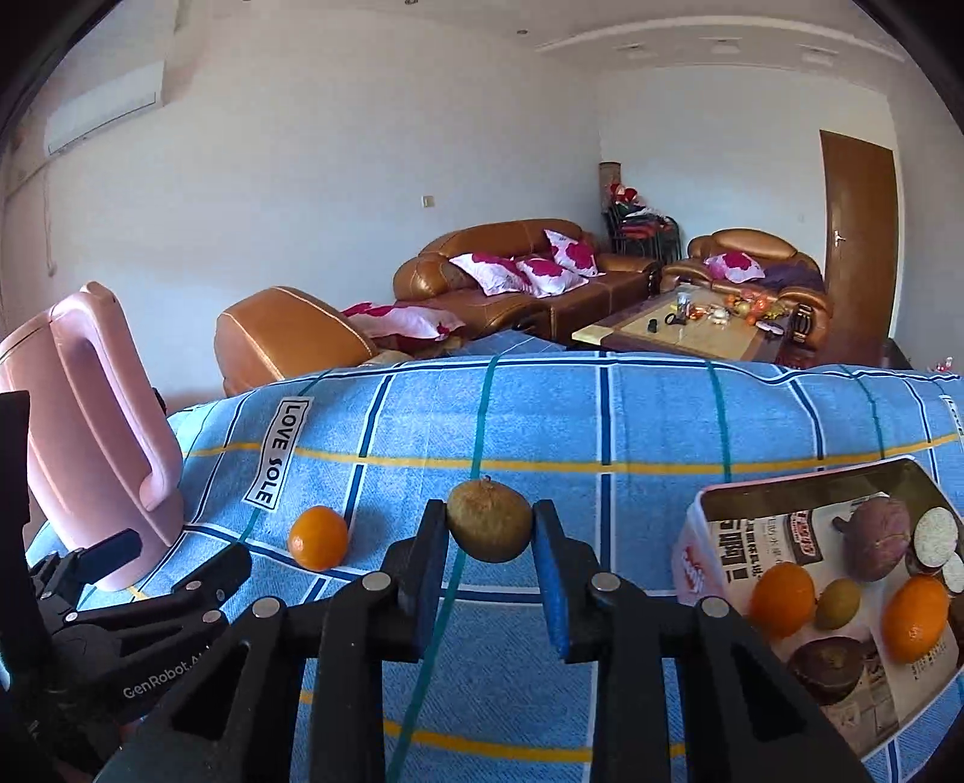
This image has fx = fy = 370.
- Give your best guess for how wide the brownish-green round fruit located at (490, 520) is.
a: 0.5 inches
b: 0.2 inches
c: 2.4 inches
d: 1.1 inches
- d
- If you measured from the camera, would the orange located at (319, 533) or the brownish-green round fruit located at (490, 520) be closer?
a: the orange
b: the brownish-green round fruit
- b
